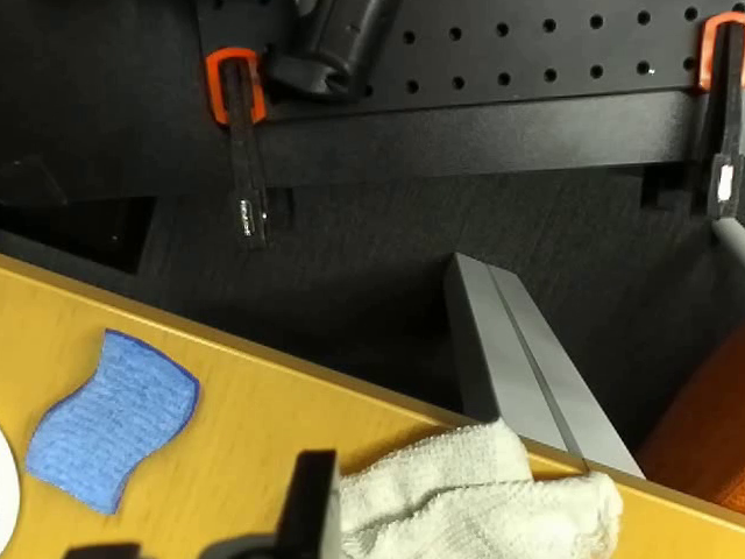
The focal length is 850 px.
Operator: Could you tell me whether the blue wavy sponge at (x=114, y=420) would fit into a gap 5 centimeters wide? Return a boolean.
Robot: false
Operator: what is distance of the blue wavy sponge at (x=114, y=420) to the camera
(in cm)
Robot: ~53.6 centimeters
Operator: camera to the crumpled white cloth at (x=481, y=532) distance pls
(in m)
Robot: ~0.540 meters
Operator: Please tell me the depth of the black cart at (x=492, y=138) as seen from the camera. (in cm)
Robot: ~48.9 centimeters
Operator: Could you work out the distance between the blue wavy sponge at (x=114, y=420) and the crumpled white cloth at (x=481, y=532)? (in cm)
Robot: ~24.1 centimeters
